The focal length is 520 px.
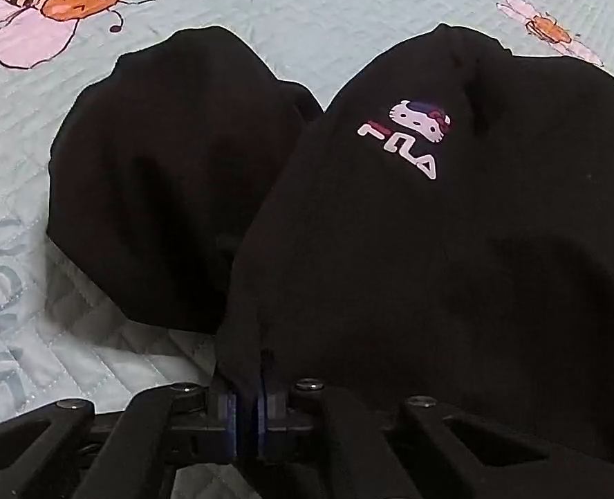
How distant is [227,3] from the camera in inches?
14.77

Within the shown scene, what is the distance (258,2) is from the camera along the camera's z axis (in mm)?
387

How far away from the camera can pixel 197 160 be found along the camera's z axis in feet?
0.581

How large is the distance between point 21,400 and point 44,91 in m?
0.194

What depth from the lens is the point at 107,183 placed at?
7.37 inches

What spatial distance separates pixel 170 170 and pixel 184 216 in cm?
1.7

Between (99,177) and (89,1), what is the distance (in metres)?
0.240

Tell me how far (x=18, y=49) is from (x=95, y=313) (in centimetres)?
21.2

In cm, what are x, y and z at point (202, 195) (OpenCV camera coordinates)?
(-3.6, -1.9, 17.5)

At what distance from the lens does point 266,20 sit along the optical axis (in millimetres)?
373

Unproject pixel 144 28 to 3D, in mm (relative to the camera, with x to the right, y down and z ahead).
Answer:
(-114, -159, 334)

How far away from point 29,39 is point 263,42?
6.69 inches

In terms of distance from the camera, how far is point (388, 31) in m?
0.410

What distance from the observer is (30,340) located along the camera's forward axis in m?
0.197

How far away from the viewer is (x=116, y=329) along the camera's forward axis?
21.2 centimetres

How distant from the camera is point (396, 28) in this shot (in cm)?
41.7

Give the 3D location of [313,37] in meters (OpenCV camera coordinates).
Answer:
(0.008, -0.163, 0.375)
